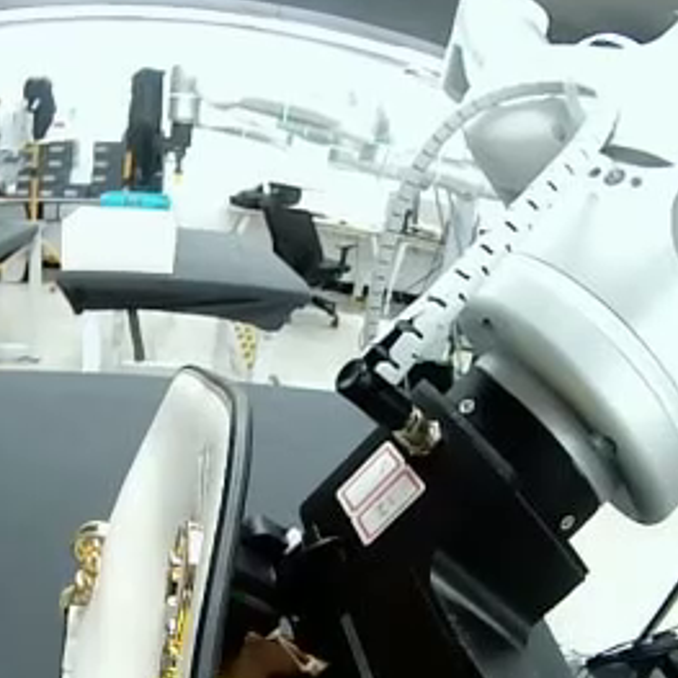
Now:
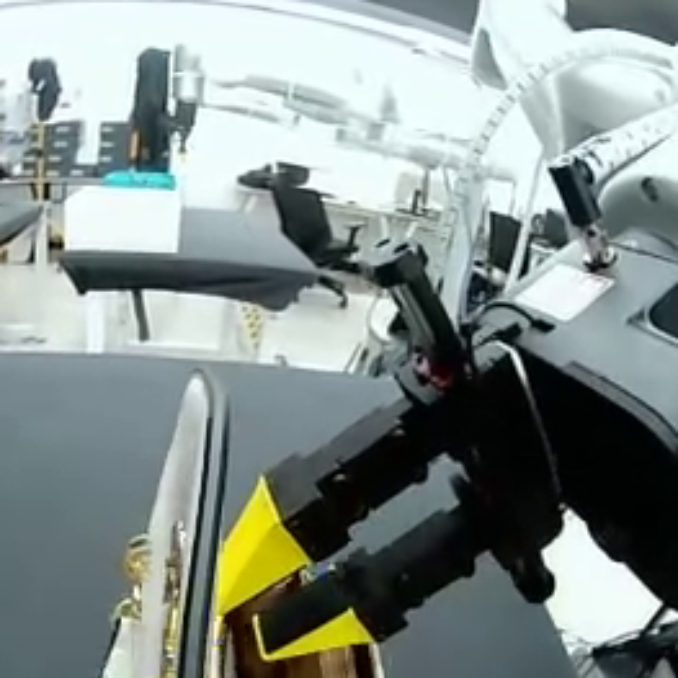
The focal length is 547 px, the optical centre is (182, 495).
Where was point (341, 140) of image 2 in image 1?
[334, 160]
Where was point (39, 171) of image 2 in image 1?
[33, 190]
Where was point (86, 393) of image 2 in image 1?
[85, 412]
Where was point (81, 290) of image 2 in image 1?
[77, 309]
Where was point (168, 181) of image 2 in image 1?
[163, 202]
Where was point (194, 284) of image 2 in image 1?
[188, 305]
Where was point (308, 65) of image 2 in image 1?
[301, 86]
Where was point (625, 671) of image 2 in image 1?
out of view
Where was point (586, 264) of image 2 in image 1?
moved
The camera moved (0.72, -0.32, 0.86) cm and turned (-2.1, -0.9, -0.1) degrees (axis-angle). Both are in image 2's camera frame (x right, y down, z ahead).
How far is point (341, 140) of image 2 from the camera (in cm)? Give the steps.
Same point in image 1: (334, 160)
Lens distortion: too large to triangulate
Depth by eye: about 191.5 cm
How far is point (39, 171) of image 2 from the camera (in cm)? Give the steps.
Same point in image 1: (33, 190)
Lens distortion: too large to triangulate
Depth by eye: about 429.3 cm
